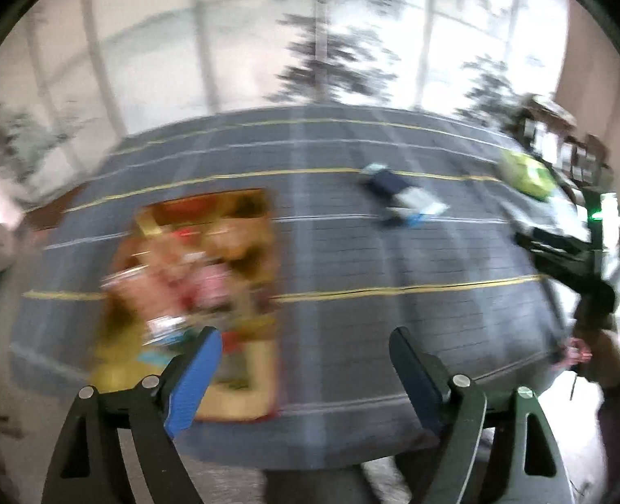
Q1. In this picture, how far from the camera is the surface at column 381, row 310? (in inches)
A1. Around 9.2 in.

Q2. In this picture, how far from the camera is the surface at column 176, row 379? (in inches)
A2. Around 2.7 in.

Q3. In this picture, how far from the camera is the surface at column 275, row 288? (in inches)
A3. Around 9.9 in.

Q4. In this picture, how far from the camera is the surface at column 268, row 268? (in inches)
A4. Around 10.6 in.

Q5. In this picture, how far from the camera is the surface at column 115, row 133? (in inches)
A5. Around 34.4 in.

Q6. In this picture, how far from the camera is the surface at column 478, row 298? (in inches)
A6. Around 9.4 in.

